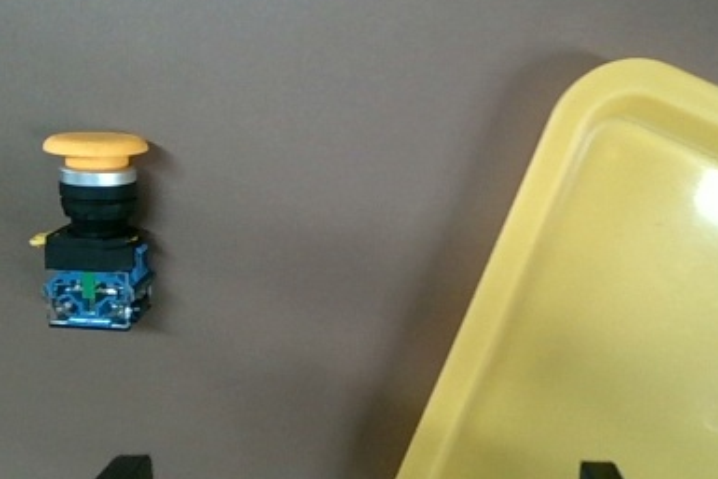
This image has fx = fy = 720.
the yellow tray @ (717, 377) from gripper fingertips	22.9 centimeters
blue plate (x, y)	no blue plate in this image
